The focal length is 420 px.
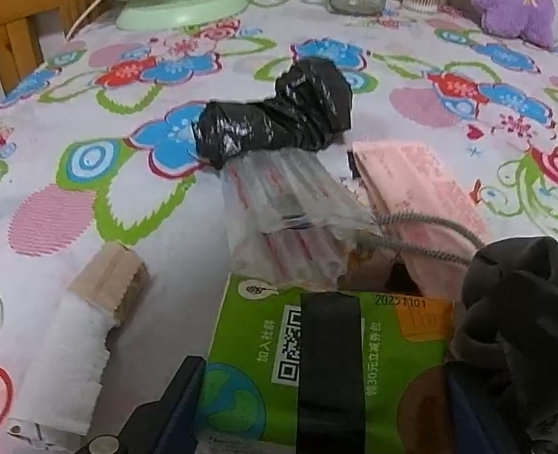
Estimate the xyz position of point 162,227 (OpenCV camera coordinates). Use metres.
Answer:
(-0.058, 0.000, 0.202)

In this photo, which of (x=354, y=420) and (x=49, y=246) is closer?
(x=354, y=420)

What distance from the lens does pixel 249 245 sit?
13.0 centimetres

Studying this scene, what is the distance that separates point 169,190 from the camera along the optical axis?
0.729ft

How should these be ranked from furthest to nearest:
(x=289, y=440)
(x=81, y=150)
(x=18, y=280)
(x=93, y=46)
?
(x=93, y=46), (x=81, y=150), (x=18, y=280), (x=289, y=440)

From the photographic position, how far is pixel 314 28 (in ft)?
1.40

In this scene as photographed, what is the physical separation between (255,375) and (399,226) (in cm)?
8.0

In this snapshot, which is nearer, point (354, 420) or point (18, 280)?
point (354, 420)

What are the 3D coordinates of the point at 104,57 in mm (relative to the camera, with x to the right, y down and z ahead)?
(-183, -176, 385)

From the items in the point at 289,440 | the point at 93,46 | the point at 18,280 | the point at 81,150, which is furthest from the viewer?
the point at 93,46

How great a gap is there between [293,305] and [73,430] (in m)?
0.08

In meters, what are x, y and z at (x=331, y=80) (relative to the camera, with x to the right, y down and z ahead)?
(0.029, -0.086, 0.236)

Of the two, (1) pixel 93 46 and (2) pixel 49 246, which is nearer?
(2) pixel 49 246

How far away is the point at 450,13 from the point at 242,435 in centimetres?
62.9

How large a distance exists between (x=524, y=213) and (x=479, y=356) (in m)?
0.15

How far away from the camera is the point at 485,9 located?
1.543ft

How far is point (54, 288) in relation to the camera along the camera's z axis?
17.5cm

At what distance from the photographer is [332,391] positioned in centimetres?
10.1

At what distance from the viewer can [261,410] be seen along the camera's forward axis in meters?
0.10

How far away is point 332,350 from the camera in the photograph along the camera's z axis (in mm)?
109

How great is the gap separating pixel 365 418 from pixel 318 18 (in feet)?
1.55

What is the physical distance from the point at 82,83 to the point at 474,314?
0.37 m

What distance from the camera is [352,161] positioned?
7.45 inches
